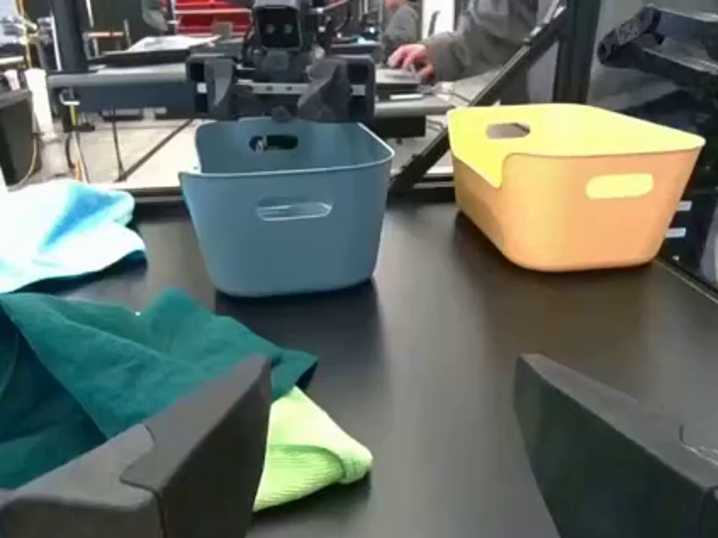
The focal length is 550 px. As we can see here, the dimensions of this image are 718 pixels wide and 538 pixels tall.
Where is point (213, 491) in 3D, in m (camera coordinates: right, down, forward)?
(-0.020, 0.030, 0.073)

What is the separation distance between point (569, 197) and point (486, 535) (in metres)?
0.317

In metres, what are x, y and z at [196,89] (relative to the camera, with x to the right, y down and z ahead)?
(-0.161, -0.178, 0.541)

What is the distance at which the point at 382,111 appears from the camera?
3.700 feet

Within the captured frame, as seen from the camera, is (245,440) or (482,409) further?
(482,409)

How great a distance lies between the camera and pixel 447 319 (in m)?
0.453

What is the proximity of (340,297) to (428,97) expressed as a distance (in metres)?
0.835

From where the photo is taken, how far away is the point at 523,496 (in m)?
0.286

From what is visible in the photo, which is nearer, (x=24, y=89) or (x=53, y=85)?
(x=53, y=85)

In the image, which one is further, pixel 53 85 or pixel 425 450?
pixel 53 85

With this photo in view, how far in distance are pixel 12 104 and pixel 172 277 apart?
4273 millimetres

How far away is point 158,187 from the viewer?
2.554ft

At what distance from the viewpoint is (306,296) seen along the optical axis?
0.495 metres

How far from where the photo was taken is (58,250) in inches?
22.31

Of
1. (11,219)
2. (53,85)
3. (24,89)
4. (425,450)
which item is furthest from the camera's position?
(24,89)

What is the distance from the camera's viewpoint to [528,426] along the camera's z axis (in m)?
0.099

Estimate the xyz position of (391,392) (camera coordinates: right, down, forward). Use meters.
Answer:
(0.021, 0.083, 0.366)

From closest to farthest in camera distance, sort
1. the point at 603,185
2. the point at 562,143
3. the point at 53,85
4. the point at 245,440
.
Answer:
the point at 245,440 → the point at 603,185 → the point at 562,143 → the point at 53,85

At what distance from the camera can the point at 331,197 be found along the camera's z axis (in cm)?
43.8

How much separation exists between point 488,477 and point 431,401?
0.229ft

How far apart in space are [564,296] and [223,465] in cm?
45.8

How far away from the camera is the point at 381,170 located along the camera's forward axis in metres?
0.449

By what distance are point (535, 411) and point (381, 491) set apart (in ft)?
0.708
